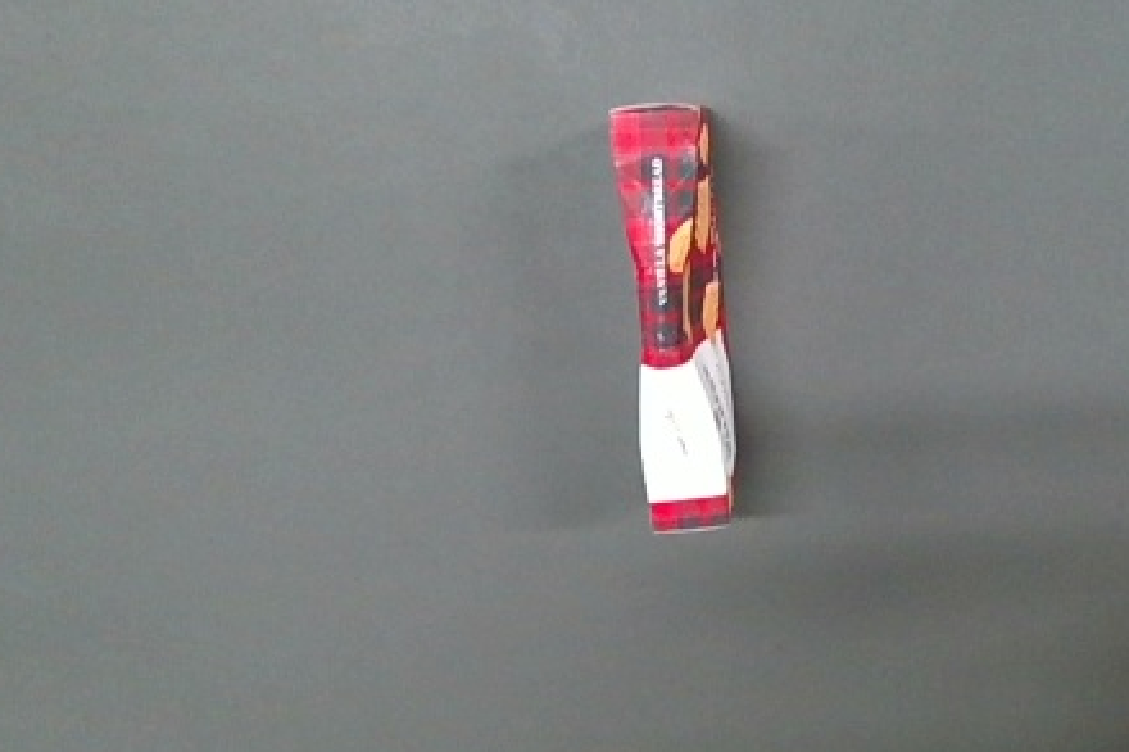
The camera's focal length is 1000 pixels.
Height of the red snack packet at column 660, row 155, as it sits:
4.2 inches
